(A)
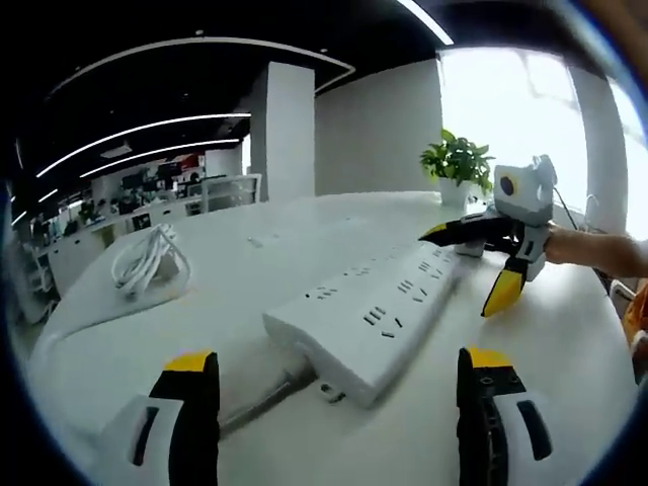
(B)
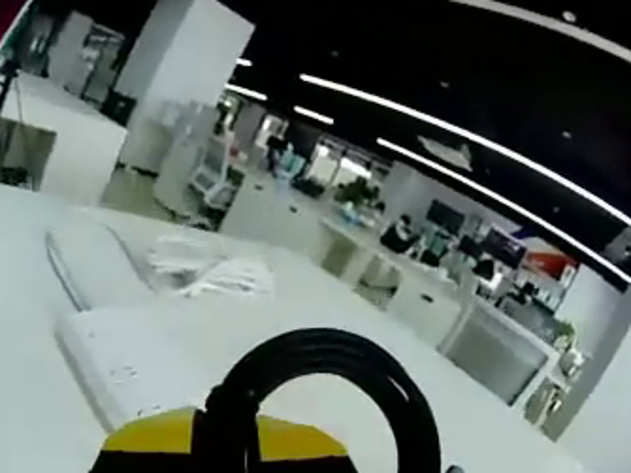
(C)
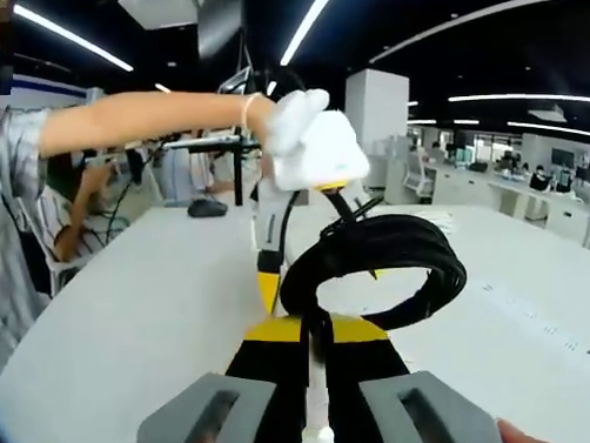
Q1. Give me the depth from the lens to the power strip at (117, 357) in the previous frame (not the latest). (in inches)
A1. About 11.5 in from the camera.

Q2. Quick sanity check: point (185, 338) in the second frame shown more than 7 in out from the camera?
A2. yes

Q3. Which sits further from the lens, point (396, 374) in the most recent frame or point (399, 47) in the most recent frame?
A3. The farther one is point (399, 47) in the most recent frame.

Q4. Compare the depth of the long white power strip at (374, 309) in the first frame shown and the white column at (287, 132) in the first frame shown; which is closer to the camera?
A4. The long white power strip.

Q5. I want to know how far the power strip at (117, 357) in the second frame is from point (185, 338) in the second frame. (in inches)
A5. They're about 6.0 in apart.

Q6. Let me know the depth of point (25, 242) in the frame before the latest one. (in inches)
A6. The camera is 16.4 in from point (25, 242) in the frame before the latest one.

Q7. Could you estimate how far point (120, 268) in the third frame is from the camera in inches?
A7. About 12.6 in.

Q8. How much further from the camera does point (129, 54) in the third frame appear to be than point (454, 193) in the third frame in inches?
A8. Just about 23.5 in.

